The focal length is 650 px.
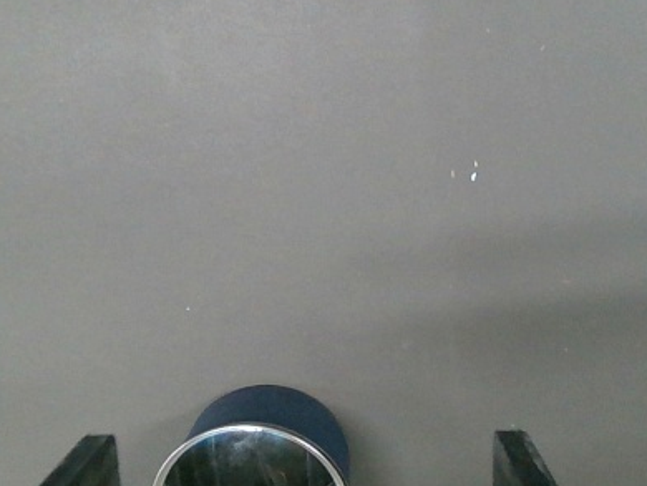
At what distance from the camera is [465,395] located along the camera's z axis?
0.60 metres

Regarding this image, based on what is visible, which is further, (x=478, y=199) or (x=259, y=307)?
(x=259, y=307)

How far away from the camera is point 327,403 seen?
61.4cm

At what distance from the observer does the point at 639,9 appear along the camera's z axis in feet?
1.68

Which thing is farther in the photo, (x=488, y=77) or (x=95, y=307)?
(x=95, y=307)

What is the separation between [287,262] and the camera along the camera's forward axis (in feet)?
1.92

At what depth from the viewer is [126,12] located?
54.6cm

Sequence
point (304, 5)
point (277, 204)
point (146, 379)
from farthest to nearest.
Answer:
1. point (146, 379)
2. point (277, 204)
3. point (304, 5)

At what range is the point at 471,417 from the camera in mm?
607

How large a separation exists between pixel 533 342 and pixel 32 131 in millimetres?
489

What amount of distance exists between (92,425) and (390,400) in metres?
0.29

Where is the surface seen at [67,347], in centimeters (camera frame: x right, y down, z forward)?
(-24.3, 9.9, 62.1)

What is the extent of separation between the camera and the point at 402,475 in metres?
0.63

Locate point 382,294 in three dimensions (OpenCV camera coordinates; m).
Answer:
(0.054, 0.047, 0.585)

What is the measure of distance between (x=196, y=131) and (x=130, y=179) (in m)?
0.07

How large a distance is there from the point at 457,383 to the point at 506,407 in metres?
0.05

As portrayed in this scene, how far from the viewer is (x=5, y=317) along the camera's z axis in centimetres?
61.9

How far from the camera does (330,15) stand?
0.53m

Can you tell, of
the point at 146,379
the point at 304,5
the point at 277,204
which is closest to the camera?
the point at 304,5

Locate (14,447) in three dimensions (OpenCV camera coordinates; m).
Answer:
(-0.306, 0.202, 0.650)

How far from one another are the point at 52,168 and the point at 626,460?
0.60 m

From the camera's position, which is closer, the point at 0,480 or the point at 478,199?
the point at 478,199

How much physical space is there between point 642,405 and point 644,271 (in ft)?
0.43
